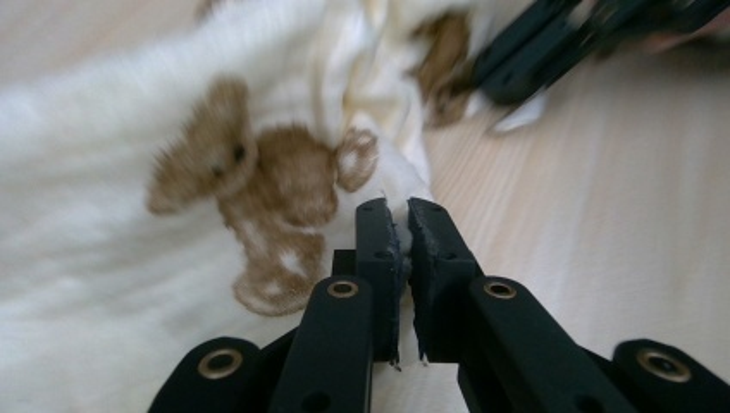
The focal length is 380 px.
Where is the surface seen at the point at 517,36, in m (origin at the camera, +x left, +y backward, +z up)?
(-0.059, -0.143, 0.065)

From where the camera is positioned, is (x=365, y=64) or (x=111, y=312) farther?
(x=365, y=64)

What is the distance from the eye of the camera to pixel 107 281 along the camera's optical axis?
11.3cm

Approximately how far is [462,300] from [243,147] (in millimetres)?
83

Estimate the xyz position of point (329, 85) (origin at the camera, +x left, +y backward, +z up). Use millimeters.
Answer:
(13, -132, 43)

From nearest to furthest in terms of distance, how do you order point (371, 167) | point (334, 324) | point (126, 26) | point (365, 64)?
point (334, 324) < point (371, 167) < point (365, 64) < point (126, 26)

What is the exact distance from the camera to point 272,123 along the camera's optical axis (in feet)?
0.415

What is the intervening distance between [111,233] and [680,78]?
25.6 cm

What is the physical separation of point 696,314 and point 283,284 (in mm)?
139

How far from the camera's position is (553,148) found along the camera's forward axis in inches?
6.09

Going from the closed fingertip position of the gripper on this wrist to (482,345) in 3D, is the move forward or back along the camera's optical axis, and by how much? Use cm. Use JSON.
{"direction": "back", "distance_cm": 5.0}

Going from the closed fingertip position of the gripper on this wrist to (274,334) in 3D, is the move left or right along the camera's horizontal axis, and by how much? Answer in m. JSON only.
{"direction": "left", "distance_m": 0.032}

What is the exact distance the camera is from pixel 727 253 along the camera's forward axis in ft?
0.458

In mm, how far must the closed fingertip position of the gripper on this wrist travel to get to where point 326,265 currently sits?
25

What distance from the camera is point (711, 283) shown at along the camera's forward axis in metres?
0.133

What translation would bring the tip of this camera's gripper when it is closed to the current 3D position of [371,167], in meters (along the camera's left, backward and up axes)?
(0.008, -0.004, 0.020)

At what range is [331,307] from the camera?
0.214ft

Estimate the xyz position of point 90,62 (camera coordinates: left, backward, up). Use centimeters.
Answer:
(11.3, -15.2, 5.9)

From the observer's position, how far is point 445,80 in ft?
0.502

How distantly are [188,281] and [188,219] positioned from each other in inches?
0.90

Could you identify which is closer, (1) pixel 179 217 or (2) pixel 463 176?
(1) pixel 179 217

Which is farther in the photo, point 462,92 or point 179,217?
point 462,92

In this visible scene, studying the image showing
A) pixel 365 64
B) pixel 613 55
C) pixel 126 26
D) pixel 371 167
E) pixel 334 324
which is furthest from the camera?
pixel 613 55

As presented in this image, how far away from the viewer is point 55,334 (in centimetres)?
10.5

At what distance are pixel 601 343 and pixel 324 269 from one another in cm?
9.3

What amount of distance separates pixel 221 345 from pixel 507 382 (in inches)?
1.77

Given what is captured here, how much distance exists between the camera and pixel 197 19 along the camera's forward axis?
0.169 meters
